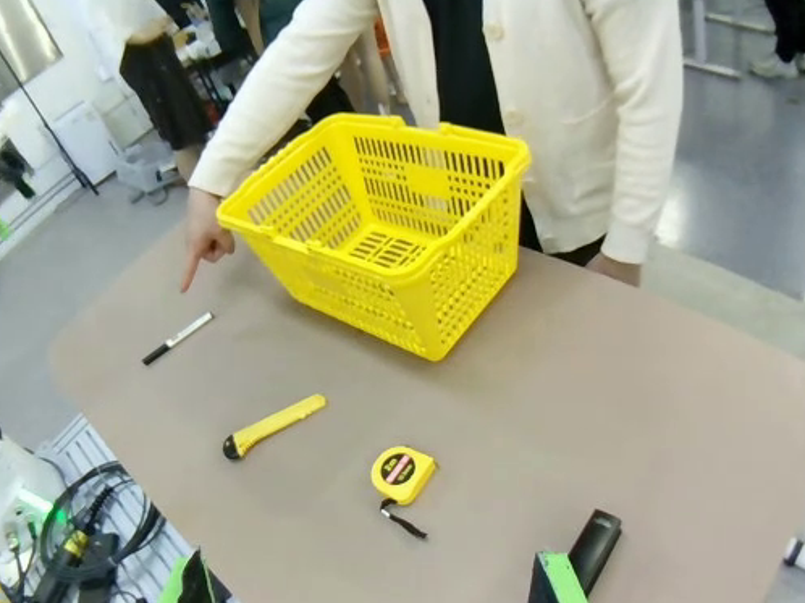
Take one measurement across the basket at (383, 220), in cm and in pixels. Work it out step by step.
True size ≈ 27.7 cm
Edge pixels: (332, 316), (417, 129)
Size in the image = √((417 - 332)² + (316 - 129)²) = 205 px
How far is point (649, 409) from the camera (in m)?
0.591
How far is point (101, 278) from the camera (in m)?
3.002
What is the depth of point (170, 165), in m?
3.387
